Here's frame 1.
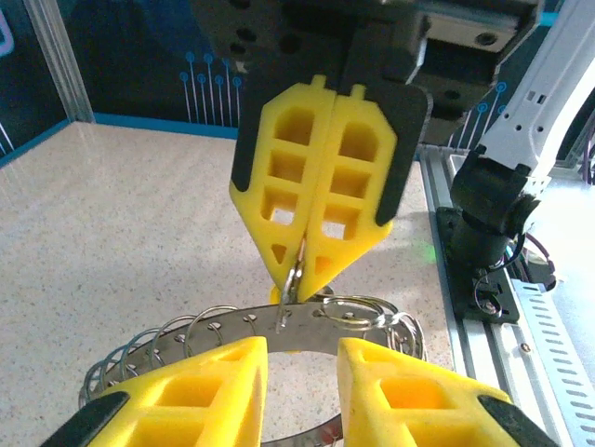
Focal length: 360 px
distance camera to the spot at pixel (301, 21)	10.4 centimeters
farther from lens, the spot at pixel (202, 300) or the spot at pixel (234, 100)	The spot at pixel (234, 100)
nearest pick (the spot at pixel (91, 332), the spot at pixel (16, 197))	The spot at pixel (91, 332)
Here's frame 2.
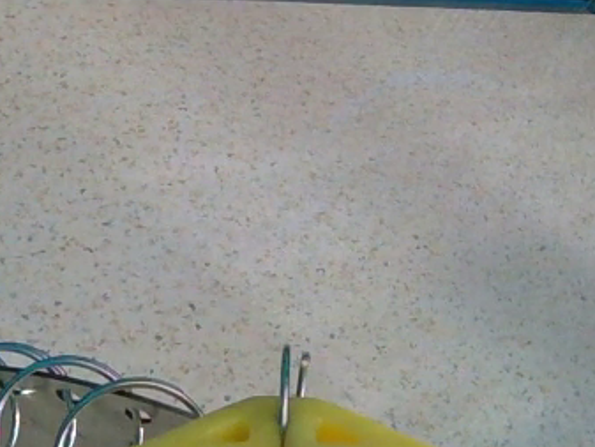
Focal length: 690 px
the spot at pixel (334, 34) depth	58.4 centimeters
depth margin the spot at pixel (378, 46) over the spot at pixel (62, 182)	21.9 centimeters
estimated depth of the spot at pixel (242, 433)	8.2 centimeters
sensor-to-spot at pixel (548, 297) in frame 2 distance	47.4 centimeters
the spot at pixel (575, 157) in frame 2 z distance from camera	60.3 centimeters
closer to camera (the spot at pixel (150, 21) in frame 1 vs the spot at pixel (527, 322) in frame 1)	The spot at pixel (527, 322) in frame 1
